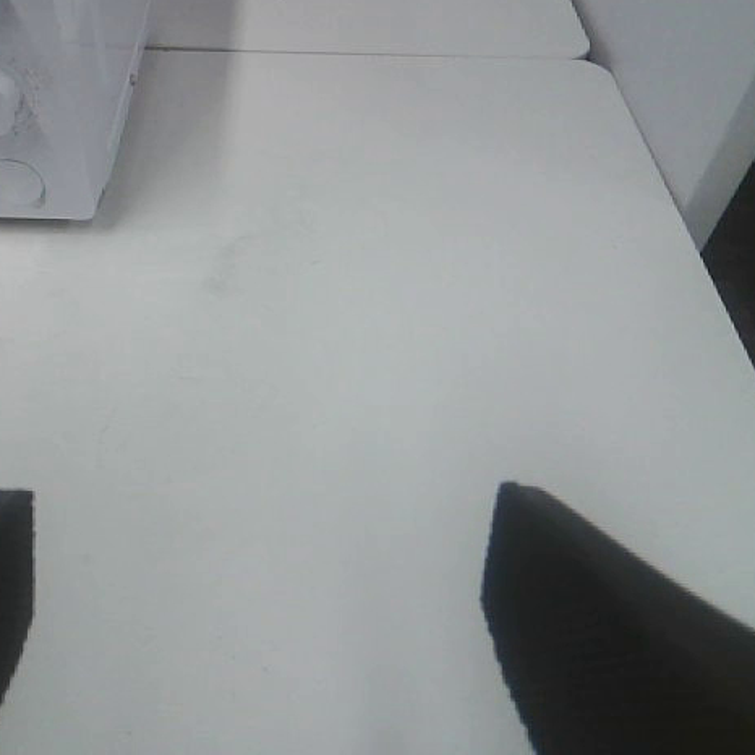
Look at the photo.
Input: The round button at pixel (13, 180) is on the left or the right of the end effector?
Output: I'm going with left.
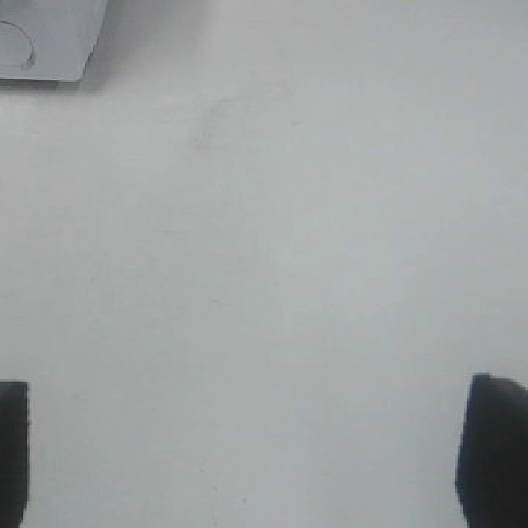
Input: The round button at pixel (5, 44) is on the left or the right of the end effector?
Output: I'm going with left.
